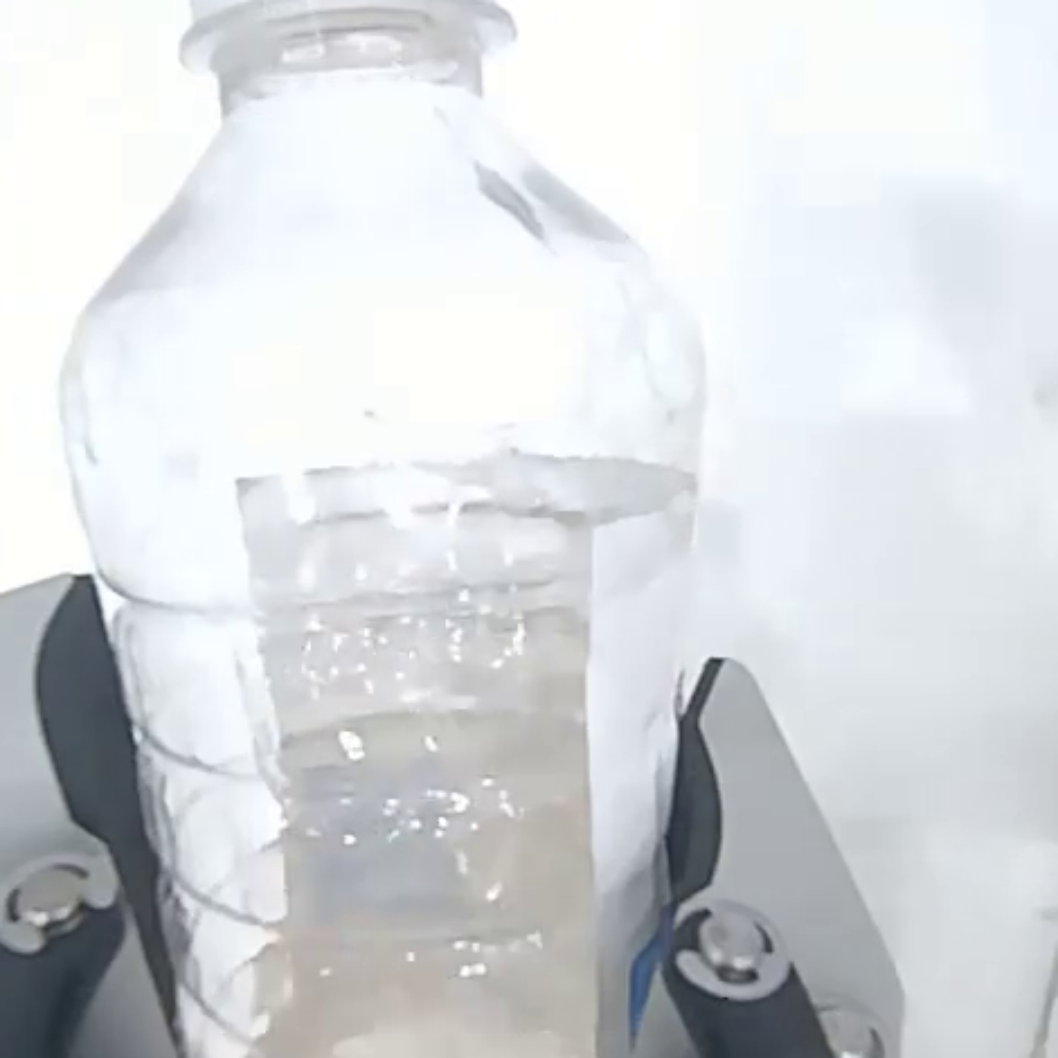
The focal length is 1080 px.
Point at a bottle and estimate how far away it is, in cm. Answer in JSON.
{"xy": [381, 404], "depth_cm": 8.9}
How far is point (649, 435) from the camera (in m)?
0.098
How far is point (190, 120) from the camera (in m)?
0.392
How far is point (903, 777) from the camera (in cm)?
35.1
